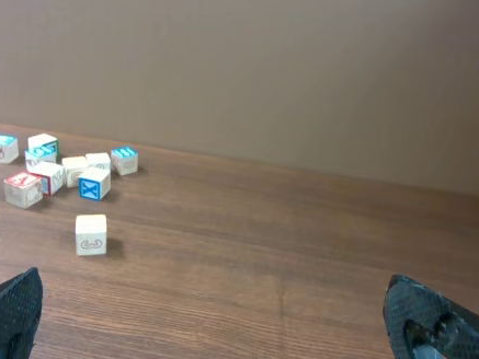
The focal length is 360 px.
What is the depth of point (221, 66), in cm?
58.0
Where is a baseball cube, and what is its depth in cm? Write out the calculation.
Position in the image: (3, 151)
Edges: (2, 135), (2, 162)
Size in pixels = 162 - 135 = 27 px
True size ≈ 4.0 cm
Depth = focal length * true size / size in pixels = 360 * 4.0 / 27 = 53.3 cm
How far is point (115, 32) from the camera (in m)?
0.568
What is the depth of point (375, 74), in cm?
56.9
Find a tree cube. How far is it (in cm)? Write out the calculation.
Position in the image: (23, 184)
Edges: (23, 172), (23, 207)
Size in pixels = 207 - 172 = 35 px
True size ≈ 4.3 cm
Depth = focal length * true size / size in pixels = 360 * 4.3 / 35 = 44.2 cm
